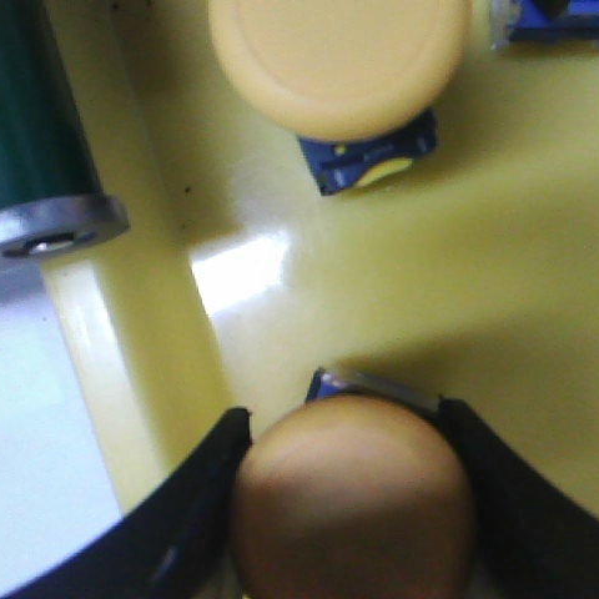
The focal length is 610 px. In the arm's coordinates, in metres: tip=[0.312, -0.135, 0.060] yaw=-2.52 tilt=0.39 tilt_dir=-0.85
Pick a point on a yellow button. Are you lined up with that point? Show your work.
Yellow button: pixel (337, 69)
Spot straight below the gripper: (356, 453)
Error right in the picture ≈ 0.000 m
Error up in the picture ≈ 0.062 m
Picture right, in the arm's axes = (cos(yaw), sin(yaw)) = (cos(-2.52), sin(-2.52)) = (-0.813, -0.582)
Picture up, in the arm's axes = (-sin(yaw), cos(yaw)) = (0.582, -0.813)
Move = error right × picture right + error up × picture up = 0.000 × (-0.813, -0.582) + 0.062 × (0.582, -0.813) = (0.036, -0.050) m
Goal = tip + move = (0.312, -0.135) + (0.036, -0.050) = (0.348, -0.185) m
Length of the move = √(0.036² + (-0.050)²) = 0.062 m
Lined up (within 0.02 m)? 0.062 ≥ 0.02, so no
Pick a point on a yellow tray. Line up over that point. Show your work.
Yellow tray: pixel (545, 275)
Spot straight below the gripper: (356, 453)
Error right in the picture ≈ 0.050 m
Error up in the picture ≈ 0.034 m
Picture right, in the arm's axes = (cos(yaw), sin(yaw)) = (cos(-2.52), sin(-2.52)) = (-0.813, -0.582)
Picture up, in the arm's axes = (-sin(yaw), cos(yaw)) = (0.582, -0.813)
Move = error right × picture right + error up × picture up = 0.050 × (-0.813, -0.582) + 0.034 × (0.582, -0.813) = (-0.021, -0.057) m
Goal = tip + move = (0.312, -0.135) + (-0.021, -0.057) = (0.291, -0.192) m
Length of the move = √((-0.021)² + (-0.057)²) = 0.061 m
Already lined up (within 0.02 m)? 0.061 ≥ 0.02, so no
